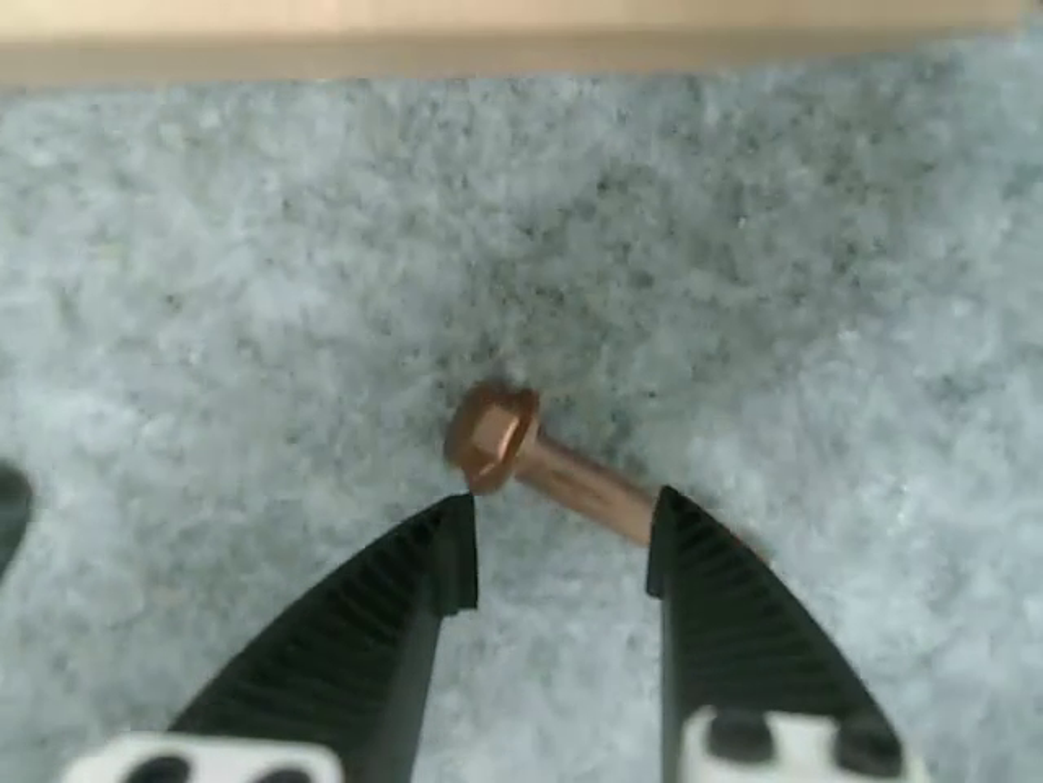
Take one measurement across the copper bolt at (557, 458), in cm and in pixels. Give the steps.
Real size ≈ 3.8 cm
Edge pixels: (448, 425), (627, 480)
Size in the image = sqrt((627 - 448)^2 + (480 - 425)^2) = 187 px
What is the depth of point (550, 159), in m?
0.129
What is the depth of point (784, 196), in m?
0.136
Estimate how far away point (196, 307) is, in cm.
13.0
